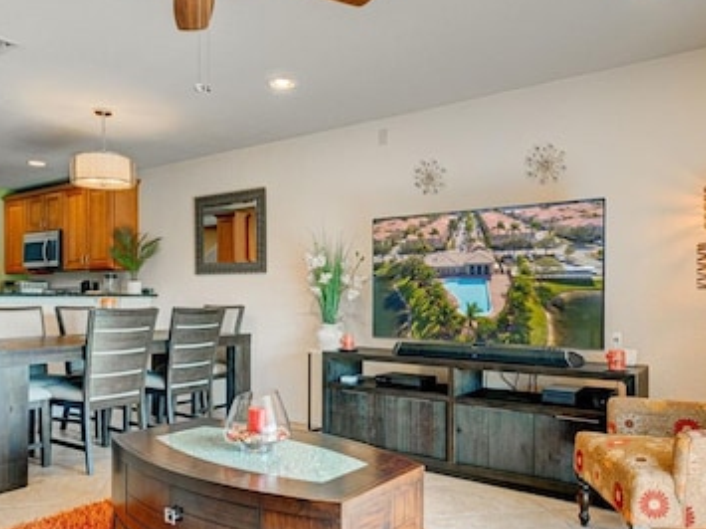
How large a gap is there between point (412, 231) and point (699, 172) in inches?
66.5

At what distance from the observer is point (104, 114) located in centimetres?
431

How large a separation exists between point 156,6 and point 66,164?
363cm

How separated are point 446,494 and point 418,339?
4.00 feet

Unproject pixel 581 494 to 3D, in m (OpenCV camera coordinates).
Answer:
(1.05, 1.07, 2.82)

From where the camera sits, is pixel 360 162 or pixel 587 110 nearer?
pixel 587 110

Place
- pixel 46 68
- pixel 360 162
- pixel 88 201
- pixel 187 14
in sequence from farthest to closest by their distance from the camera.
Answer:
pixel 88 201, pixel 360 162, pixel 46 68, pixel 187 14

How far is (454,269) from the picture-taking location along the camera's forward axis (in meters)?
4.06

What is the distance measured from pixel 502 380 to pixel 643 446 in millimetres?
1336

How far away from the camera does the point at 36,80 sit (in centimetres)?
362

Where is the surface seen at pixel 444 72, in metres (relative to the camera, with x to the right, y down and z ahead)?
(0.53, -1.13, 3.72)

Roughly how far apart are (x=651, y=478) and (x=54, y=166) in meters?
5.78

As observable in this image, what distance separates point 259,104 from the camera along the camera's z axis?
420cm

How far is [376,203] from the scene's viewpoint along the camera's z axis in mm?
4649

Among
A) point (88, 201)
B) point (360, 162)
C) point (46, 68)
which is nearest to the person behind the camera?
point (46, 68)

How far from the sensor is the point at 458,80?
3857mm

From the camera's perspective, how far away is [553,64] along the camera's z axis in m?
3.64

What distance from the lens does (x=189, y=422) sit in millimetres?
2590

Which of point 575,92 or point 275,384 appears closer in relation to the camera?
point 575,92

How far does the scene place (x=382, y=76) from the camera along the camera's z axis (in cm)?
375

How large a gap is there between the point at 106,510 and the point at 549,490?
2.27 metres

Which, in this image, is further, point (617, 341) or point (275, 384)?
point (275, 384)

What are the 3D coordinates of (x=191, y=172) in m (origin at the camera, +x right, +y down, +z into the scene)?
(-1.57, -0.88, 5.80)
